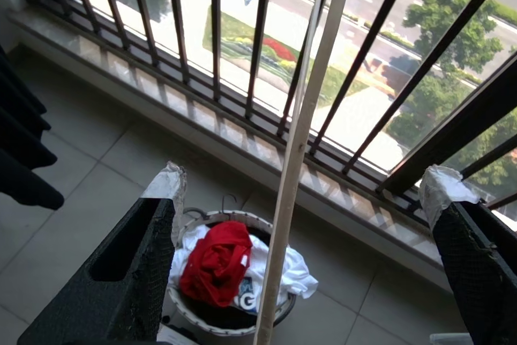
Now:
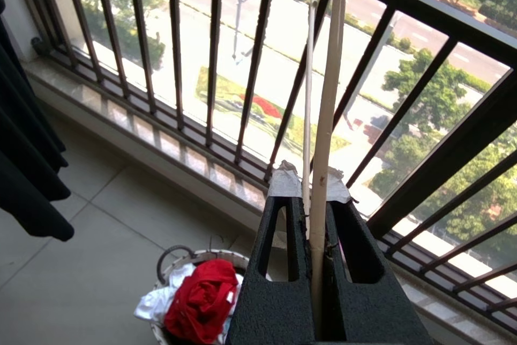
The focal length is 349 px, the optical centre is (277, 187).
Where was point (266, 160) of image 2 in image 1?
[278, 113]
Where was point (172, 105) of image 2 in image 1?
[175, 55]
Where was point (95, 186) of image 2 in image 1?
[103, 144]
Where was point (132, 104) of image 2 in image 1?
[133, 55]
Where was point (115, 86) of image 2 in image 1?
[113, 35]
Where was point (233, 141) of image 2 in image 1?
[243, 93]
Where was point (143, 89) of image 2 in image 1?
[143, 38]
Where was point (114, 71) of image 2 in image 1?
[110, 18]
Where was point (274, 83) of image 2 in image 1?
[285, 25]
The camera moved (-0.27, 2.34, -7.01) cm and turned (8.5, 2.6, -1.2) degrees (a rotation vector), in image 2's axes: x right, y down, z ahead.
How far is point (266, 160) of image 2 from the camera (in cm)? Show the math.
In image 1: (278, 113)
Lens distortion: small
Without the rotation = (278, 113) rotated by (-8.5, -2.6, 1.2) degrees = (263, 166)
Shift in y = 166 − 160 = 6 px, too small to triangulate
Depth ≈ 124.0 cm
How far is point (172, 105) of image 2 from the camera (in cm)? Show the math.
In image 1: (175, 55)
Lens distortion: small
Without the rotation = (175, 55) rotated by (-8.5, -2.6, 1.2) degrees = (165, 108)
Shift in x = 165 − 172 = -7 px, too small to triangulate
Depth ≈ 129.3 cm
